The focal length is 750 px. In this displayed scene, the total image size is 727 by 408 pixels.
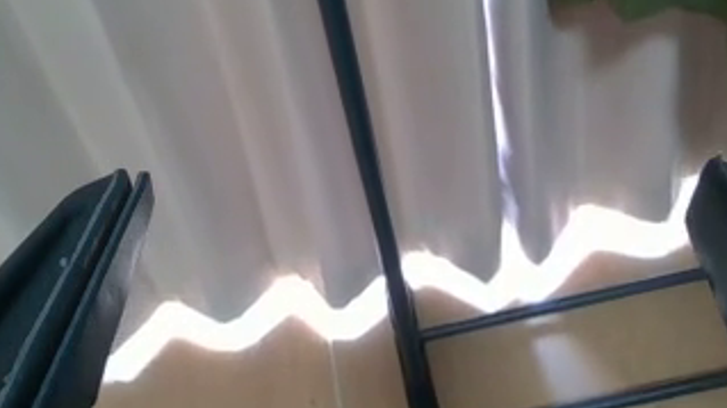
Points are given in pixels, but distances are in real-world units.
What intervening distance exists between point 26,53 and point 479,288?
624 millimetres

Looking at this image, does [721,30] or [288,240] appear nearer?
[721,30]

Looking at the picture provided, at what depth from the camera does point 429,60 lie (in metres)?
0.824

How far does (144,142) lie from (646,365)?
64.1 centimetres

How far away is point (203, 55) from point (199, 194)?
0.176 m

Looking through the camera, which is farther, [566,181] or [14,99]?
[566,181]

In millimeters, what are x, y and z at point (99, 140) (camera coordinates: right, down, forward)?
(-301, -73, 847)

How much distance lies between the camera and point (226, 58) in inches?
32.40

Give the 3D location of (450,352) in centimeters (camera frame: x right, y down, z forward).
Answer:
(10.9, 19.0, 96.4)

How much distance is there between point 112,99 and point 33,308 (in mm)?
717

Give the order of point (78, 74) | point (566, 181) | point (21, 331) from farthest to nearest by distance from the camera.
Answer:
point (566, 181) > point (78, 74) > point (21, 331)

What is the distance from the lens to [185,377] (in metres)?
1.024

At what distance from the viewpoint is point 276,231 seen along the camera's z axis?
1.000m

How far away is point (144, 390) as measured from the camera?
1.019 meters

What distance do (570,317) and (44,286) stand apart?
0.910 metres

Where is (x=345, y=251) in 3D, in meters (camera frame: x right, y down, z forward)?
(-0.027, 0.062, 0.984)

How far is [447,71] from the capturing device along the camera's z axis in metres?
0.825

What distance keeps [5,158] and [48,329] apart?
0.796 metres

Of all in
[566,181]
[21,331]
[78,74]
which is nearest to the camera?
[21,331]

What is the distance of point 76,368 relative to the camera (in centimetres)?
12.1

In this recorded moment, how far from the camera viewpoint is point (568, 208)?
1.010m

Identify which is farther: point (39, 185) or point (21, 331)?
point (39, 185)

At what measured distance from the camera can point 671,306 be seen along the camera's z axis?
94.7 cm
